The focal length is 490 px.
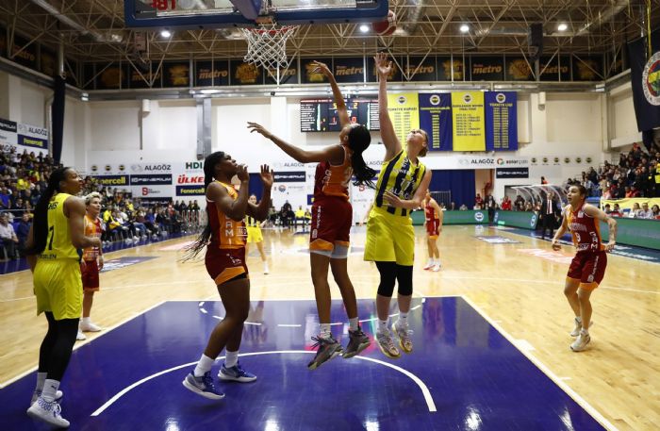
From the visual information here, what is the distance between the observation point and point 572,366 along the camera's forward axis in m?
4.36

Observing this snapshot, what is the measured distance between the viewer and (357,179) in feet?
14.0

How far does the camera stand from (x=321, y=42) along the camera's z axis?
2577 cm

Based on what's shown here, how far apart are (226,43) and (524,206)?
703 inches

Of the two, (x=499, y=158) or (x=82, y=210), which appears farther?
(x=499, y=158)

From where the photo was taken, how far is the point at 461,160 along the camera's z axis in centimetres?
2773

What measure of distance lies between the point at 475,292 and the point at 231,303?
5268 millimetres

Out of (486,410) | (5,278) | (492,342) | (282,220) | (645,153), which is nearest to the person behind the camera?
(486,410)

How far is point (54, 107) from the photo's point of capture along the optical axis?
80.0ft

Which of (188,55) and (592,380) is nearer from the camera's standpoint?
(592,380)

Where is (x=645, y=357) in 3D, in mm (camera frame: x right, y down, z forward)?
(2976, 1344, 4578)

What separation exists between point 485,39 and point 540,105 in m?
4.93

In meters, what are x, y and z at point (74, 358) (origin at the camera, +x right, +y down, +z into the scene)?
(-2.53, 1.42, 4.80)

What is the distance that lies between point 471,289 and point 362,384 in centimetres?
475

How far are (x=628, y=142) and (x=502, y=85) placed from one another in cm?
729

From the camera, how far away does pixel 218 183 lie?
371 cm

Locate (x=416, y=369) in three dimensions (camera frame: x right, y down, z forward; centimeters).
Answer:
(77, 137, 434)

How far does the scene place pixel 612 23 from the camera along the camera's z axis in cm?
2280

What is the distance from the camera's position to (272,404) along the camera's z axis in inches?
143

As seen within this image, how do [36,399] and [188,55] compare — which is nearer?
[36,399]

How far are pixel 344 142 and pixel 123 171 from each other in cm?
2659

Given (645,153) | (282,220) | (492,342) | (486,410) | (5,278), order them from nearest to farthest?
(486,410), (492,342), (5,278), (645,153), (282,220)

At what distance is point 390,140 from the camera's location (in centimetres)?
404
